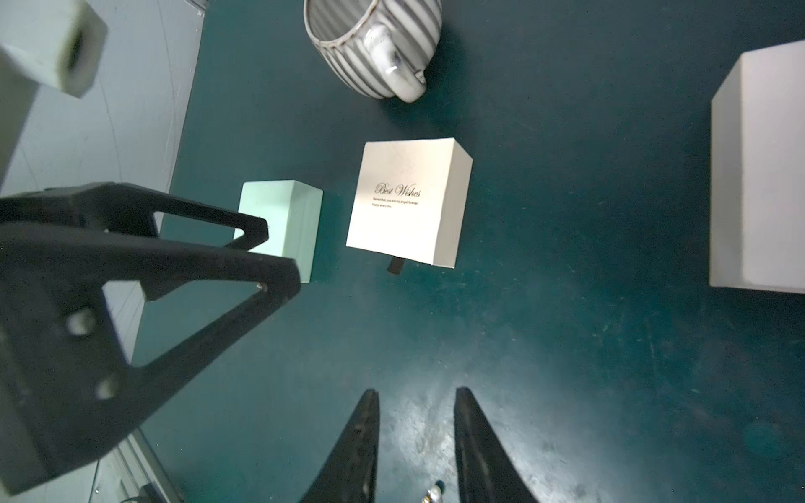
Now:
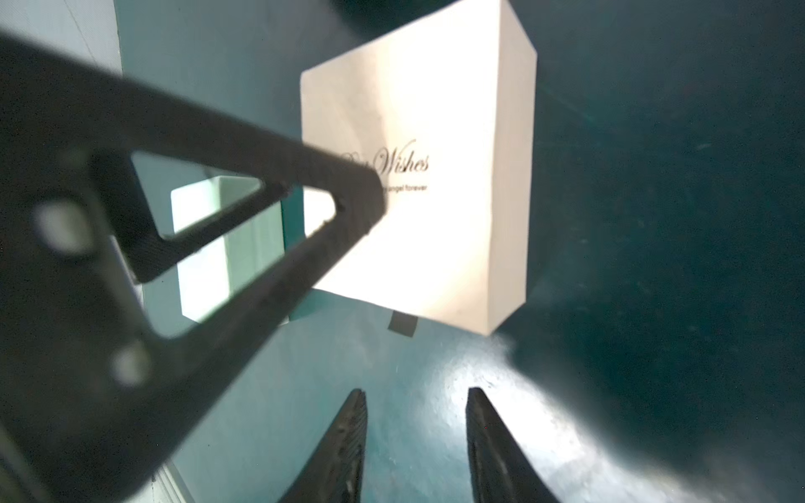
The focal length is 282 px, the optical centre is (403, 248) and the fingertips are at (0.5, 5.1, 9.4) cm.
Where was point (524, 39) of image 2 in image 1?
[466, 155]
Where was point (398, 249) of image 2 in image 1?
[402, 227]
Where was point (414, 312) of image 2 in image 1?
[402, 257]
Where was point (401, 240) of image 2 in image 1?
[403, 224]
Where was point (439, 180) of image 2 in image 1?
[423, 203]
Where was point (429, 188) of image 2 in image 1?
[418, 204]
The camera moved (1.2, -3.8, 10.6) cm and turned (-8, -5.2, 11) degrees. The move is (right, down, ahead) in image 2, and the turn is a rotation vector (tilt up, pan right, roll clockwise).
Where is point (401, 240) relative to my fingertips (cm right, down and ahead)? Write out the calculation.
Match in image 1: (403, 224)
Lens distortion: small, but non-square pixels can throw off triangulation
Depth by eye ≈ 8.7 cm
Right of the camera = (x - centre x) * depth / focal length = (401 - 403) * 8.7 / 282 = -0.1 cm
Down from the camera = (y - centre y) * depth / focal length = (240 - 248) * 8.7 / 282 = -0.2 cm
Offset = (right, down, depth) - fingertips = (-0.1, -0.2, 8.7) - (0.5, 5.1, 9.4) = (-0.6, -5.3, -0.7) cm
Between the fingers? no
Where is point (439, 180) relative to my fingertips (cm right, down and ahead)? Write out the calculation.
Match in image 1: (423, 203)
Lens distortion: small, but non-square pixels can throw off triangulation
Depth by eye ≈ 7.8 cm
Right of the camera = (x - centre x) * depth / focal length = (439 - 403) * 7.8 / 282 = 1.0 cm
Down from the camera = (y - centre y) * depth / focal length = (180 - 248) * 7.8 / 282 = -1.9 cm
Offset = (right, down, depth) - fingertips = (1.0, -1.9, 7.8) - (0.5, 5.1, 9.4) = (0.5, -7.0, -1.6) cm
Between the fingers? no
